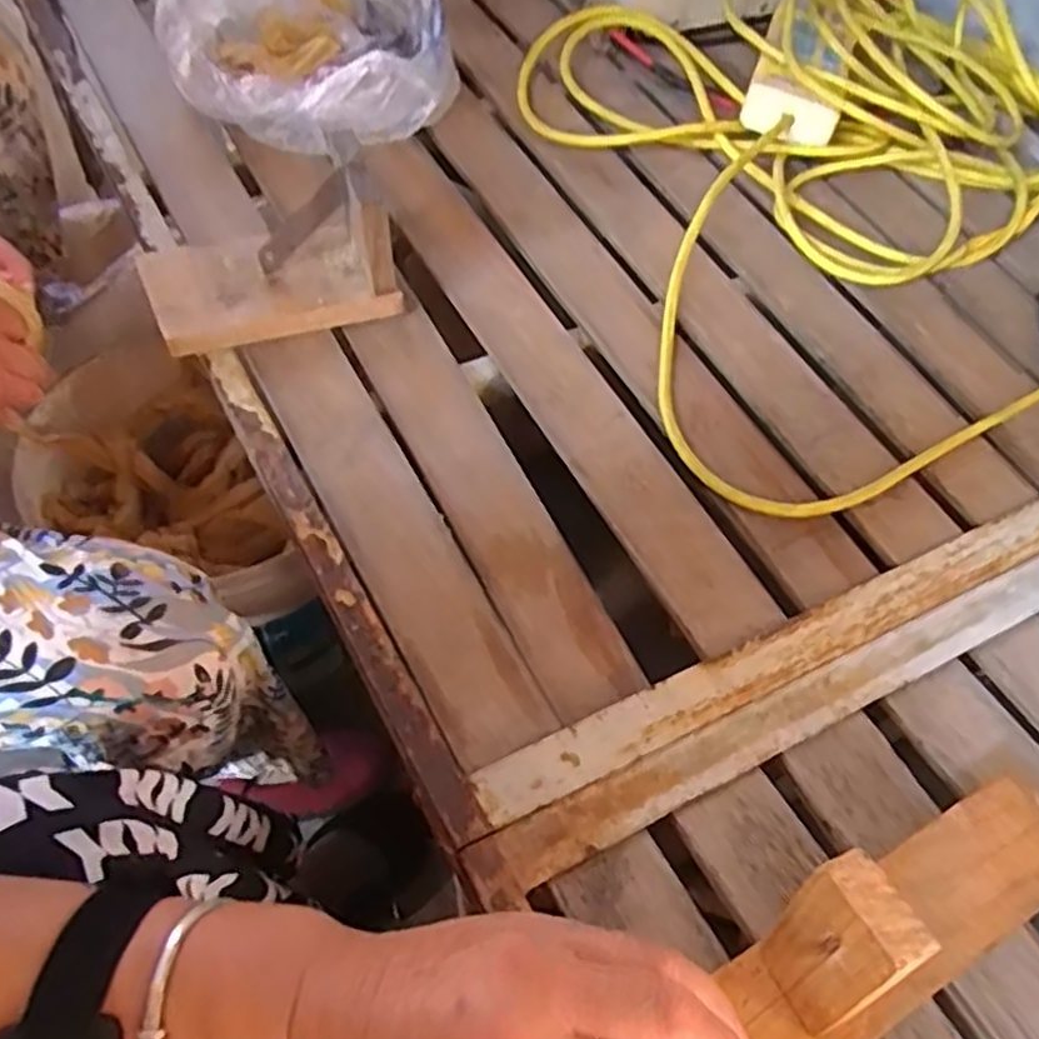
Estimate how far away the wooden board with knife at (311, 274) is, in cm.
55.2
